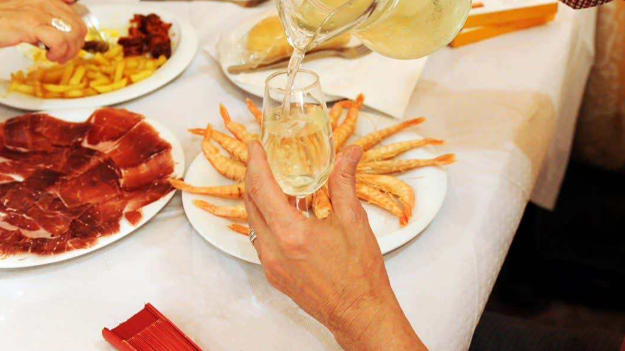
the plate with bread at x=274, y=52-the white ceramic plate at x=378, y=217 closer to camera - The white ceramic plate
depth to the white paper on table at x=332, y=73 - 1195 mm
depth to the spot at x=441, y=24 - 979 mm
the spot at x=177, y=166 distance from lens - 1053 mm
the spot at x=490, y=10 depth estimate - 1264 mm
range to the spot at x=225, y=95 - 1210 mm
